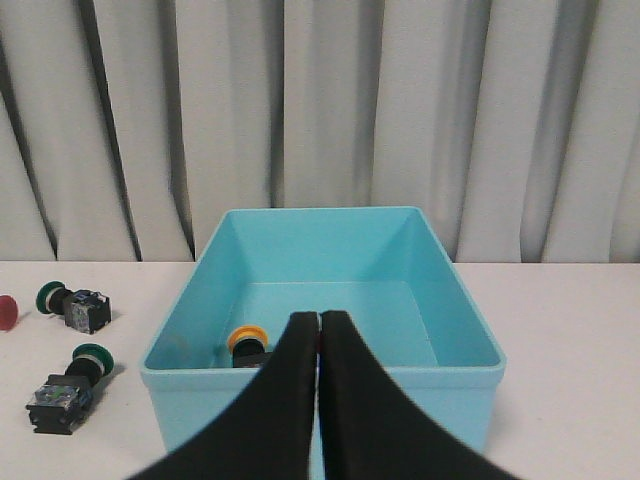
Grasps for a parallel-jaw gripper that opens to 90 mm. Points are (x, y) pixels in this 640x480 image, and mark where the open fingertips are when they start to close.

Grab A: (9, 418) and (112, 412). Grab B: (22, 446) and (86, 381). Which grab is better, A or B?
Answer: A

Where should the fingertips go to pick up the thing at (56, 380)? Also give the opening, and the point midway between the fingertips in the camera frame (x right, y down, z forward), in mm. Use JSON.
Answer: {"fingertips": [[23, 432], [103, 397]], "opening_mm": 62, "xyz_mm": [-207, 153, 408]}

